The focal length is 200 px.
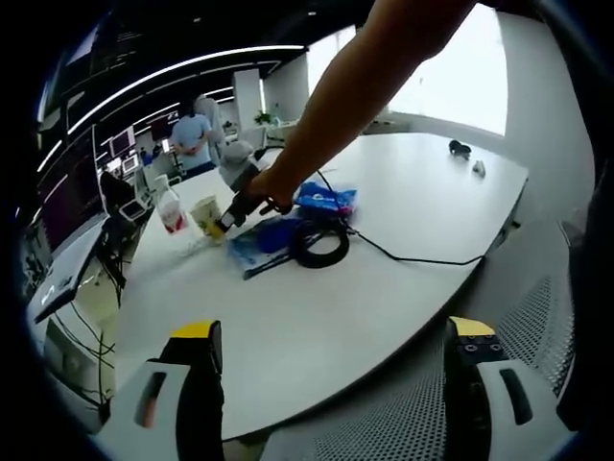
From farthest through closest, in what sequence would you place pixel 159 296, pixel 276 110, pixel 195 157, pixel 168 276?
pixel 276 110 → pixel 195 157 → pixel 168 276 → pixel 159 296

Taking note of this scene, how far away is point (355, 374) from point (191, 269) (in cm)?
34.5

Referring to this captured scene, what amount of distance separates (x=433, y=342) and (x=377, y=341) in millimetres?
74

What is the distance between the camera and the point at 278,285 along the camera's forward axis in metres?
0.295

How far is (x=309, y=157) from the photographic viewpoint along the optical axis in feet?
0.859

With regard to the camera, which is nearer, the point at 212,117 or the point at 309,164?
the point at 309,164

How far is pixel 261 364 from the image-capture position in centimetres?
19.3

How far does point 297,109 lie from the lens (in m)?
4.513

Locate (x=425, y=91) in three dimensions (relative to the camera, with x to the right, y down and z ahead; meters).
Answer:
(1.324, -1.924, 1.949)

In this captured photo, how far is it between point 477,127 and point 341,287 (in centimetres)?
254.8

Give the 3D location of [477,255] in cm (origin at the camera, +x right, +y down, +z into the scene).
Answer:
(28.5, 3.7, 30.3)

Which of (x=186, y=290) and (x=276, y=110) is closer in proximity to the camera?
(x=186, y=290)

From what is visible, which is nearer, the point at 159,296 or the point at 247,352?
the point at 247,352

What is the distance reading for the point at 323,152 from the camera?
0.255m

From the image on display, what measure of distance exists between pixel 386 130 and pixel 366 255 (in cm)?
262.4

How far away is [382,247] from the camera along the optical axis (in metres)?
0.351

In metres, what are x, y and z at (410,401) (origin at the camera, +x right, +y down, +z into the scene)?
(0.085, 0.166, 0.140)

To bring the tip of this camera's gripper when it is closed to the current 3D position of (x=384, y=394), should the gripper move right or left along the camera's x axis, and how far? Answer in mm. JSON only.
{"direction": "right", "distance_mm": 64}

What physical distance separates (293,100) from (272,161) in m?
4.873

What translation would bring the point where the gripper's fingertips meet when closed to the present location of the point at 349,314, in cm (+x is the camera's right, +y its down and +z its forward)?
(3.3, 5.0, 12.2)

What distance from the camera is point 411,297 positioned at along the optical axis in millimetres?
257

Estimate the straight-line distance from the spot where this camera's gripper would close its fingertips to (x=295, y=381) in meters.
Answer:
0.122

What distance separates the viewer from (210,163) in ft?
7.016

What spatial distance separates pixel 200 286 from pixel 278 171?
237mm

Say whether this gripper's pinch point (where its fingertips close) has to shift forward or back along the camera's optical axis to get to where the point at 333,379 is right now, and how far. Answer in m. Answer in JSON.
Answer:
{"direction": "forward", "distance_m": 0.053}

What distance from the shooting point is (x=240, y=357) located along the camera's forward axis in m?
0.198

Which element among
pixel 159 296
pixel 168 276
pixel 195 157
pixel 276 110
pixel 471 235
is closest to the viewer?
pixel 159 296
